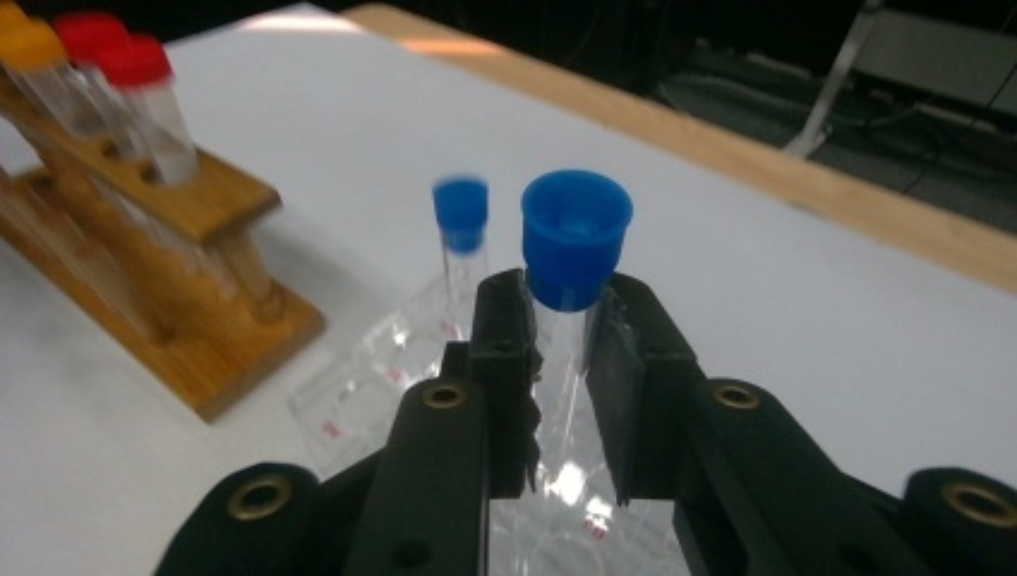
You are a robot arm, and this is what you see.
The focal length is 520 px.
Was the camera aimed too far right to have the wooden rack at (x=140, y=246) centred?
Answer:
Yes.
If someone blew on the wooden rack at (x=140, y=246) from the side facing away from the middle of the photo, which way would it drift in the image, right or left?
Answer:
Right.
